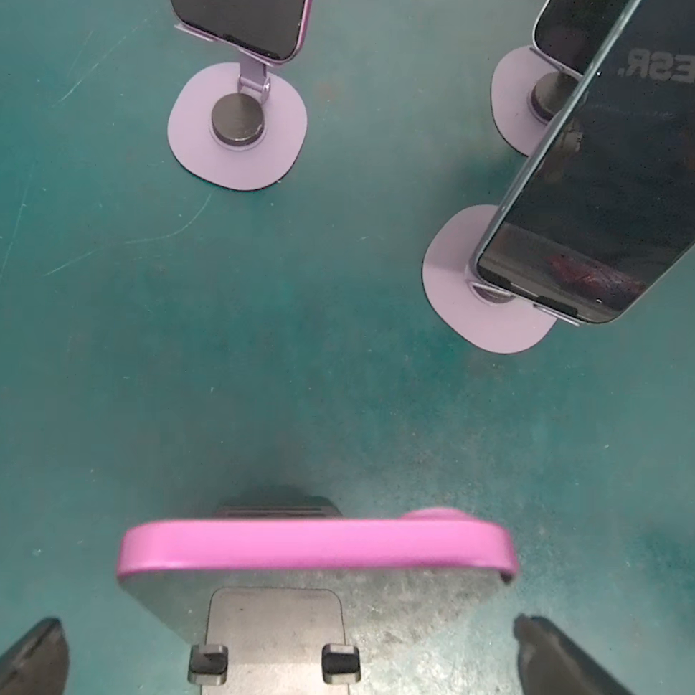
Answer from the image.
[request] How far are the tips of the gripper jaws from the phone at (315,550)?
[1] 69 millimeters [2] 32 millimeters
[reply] [2] 32 millimeters
